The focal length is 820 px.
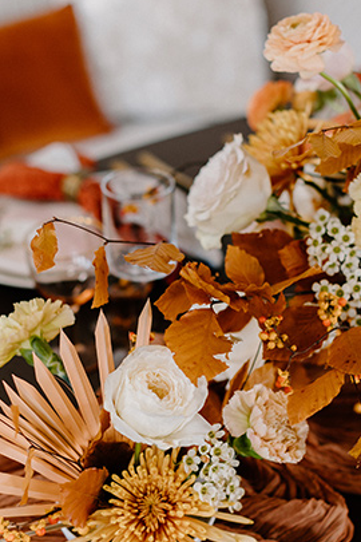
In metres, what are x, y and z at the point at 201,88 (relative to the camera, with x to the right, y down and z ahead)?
(0.05, -0.46, 2.12)

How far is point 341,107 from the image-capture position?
44.1 inches

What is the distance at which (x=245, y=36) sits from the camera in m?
2.13

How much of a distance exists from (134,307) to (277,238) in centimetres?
31

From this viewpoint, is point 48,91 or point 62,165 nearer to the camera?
point 62,165

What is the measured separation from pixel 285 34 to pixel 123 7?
1.45 m

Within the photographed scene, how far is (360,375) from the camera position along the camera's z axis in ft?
2.09

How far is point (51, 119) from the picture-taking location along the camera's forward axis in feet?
6.66

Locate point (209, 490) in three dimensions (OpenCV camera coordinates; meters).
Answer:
(0.02, 0.17, 0.61)

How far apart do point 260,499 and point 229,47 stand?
5.18 ft

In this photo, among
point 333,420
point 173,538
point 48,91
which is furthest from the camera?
point 48,91

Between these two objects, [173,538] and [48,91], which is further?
[48,91]

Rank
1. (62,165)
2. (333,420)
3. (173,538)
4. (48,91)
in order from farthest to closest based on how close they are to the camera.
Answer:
(48,91)
(62,165)
(333,420)
(173,538)

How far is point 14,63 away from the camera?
6.49 ft

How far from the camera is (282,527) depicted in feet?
2.35

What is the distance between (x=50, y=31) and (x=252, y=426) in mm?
1612

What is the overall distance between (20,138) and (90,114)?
194 millimetres

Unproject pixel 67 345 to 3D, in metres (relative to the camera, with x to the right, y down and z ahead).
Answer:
(-0.09, 0.06, 0.65)

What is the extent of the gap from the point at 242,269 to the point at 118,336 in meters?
0.33

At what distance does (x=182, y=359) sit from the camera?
585 mm

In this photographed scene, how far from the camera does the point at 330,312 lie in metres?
0.68

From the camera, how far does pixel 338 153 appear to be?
2.10 ft

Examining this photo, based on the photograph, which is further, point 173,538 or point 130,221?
point 130,221
